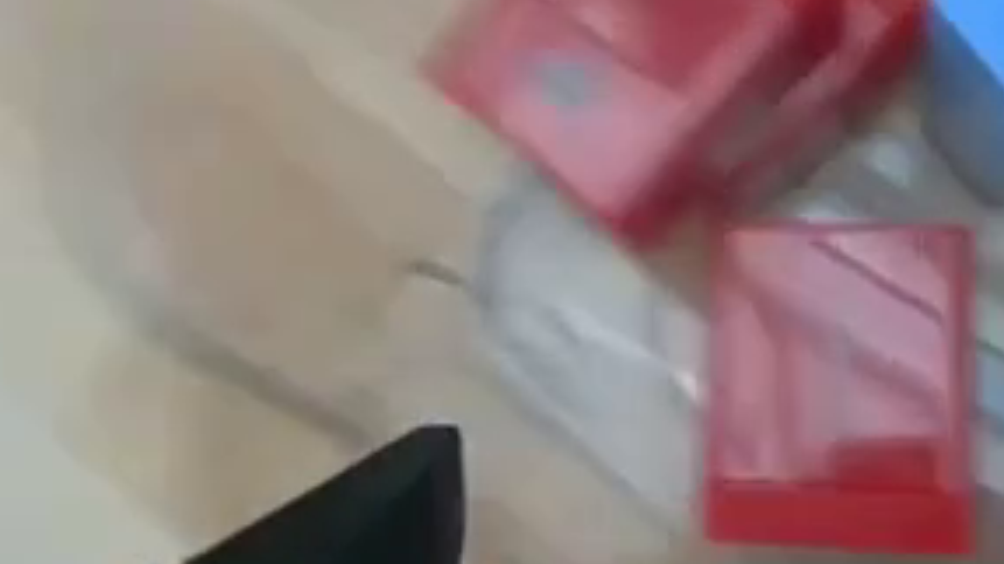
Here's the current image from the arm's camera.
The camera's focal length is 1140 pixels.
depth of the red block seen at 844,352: 7in
